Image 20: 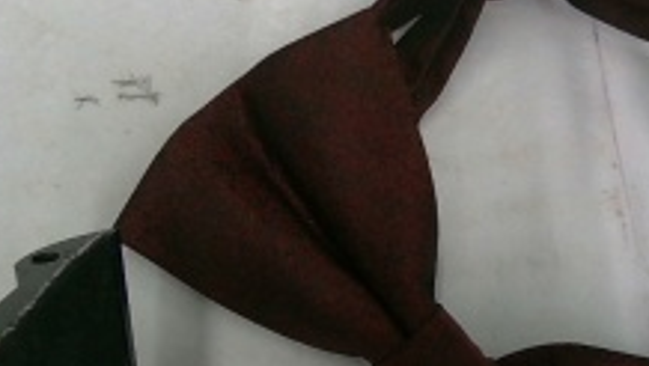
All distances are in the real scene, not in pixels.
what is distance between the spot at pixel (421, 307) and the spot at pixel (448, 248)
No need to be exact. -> 26mm
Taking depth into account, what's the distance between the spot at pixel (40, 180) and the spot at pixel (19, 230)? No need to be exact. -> 10mm
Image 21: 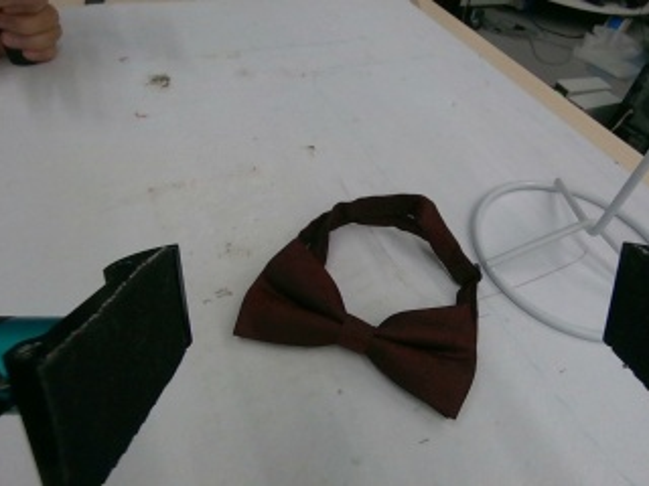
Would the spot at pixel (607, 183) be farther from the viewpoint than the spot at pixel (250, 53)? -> Nope
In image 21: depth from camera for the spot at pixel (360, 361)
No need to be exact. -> 223mm
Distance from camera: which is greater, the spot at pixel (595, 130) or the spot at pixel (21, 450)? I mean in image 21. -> The spot at pixel (595, 130)
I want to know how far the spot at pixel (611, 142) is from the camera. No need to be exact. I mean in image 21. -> 417mm
